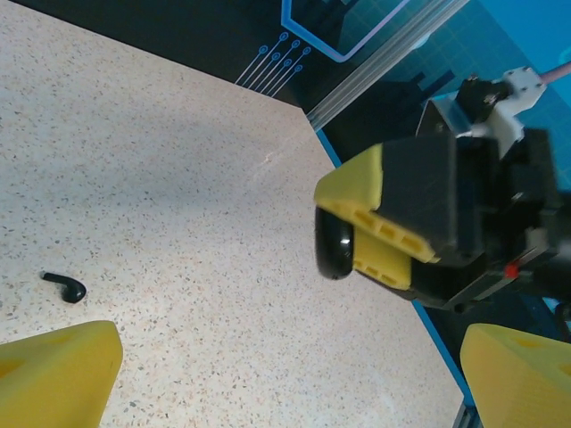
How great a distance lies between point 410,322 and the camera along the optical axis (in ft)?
2.15

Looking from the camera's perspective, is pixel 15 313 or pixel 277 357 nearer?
pixel 15 313

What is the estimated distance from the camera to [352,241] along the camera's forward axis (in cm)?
17.2

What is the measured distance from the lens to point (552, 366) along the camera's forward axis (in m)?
0.07

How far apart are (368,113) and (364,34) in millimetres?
177

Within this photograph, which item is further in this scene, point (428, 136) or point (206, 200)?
point (206, 200)

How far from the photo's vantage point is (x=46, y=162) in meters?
0.31

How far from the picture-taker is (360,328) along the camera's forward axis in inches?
20.73

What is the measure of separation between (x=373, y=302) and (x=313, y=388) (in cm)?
23.7

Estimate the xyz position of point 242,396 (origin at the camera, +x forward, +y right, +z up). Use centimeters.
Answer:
(32.8, -4.1, -17.4)

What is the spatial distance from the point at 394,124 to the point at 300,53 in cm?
26.7

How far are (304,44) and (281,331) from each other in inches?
20.63

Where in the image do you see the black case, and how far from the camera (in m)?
[335,245], 0.169 m

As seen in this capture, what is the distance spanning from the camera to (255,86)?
69.8 cm

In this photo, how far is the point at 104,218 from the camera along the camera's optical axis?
0.33 m

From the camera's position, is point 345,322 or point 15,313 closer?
point 15,313

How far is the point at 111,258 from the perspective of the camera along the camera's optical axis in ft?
1.02

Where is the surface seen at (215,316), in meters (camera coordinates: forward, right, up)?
(0.356, -0.072, -0.105)
